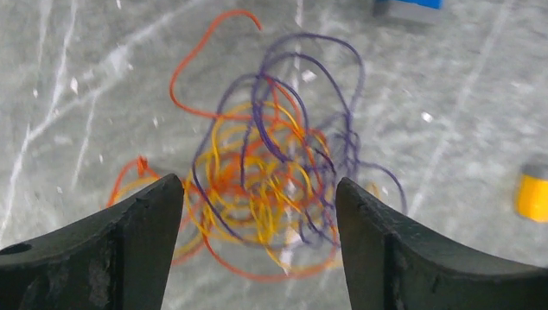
What's the range from the camera to pixel (334, 72), in centimeters? 26.1 centimetres
How distant is pixel (220, 4) from pixel (137, 136), in centimeters? 9.5 centimetres
Of the two, pixel (465, 193) and pixel (220, 4), which is closest to the camera? pixel (220, 4)
